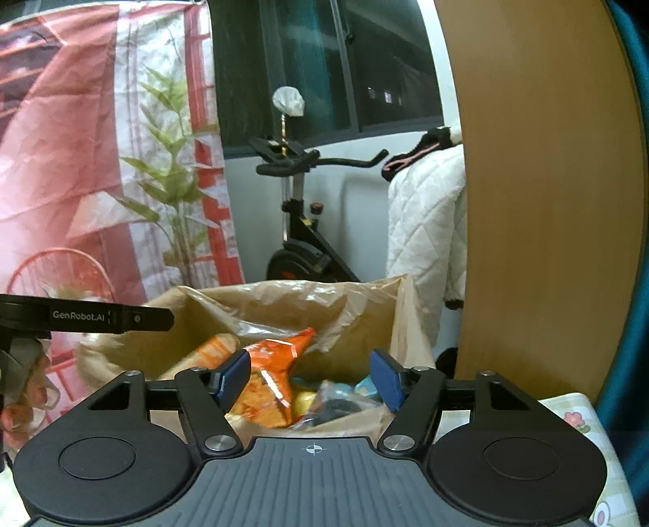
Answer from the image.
(1) camera to pixel (x=379, y=316) longer than camera to pixel (x=194, y=380)?
Solution: yes
(2) What's the camera's distance to pixel (x=540, y=373)? No need to be exact. Spell it out.
Solution: sixteen inches
(3) How far is pixel (x=434, y=202) beyond pixel (x=459, y=97) as seen from the camera? No need to be exact. Spell it out.
Solution: nine inches
(4) Which is farther out, pixel (x=450, y=337) or pixel (x=479, y=215)?
Solution: pixel (x=450, y=337)
